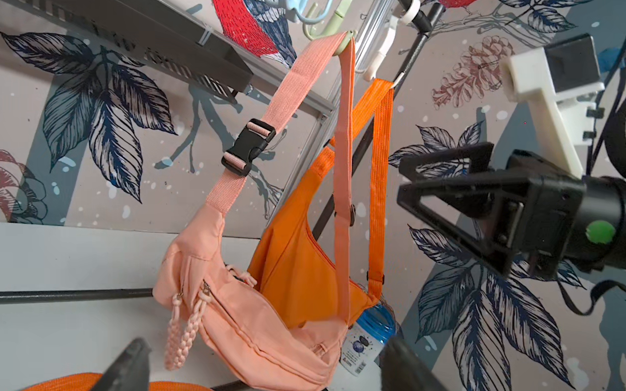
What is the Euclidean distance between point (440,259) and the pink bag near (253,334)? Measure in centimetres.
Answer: 47.7
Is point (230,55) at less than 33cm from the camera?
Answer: No
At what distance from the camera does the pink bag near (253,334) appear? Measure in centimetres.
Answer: 40.3
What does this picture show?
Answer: A pink bag and an orange bag hang by their straps in front of leaf-patterned wallpaper, with a black and white mechanical device on the right.
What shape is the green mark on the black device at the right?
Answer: It is round.
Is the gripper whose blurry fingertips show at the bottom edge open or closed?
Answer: It is open.
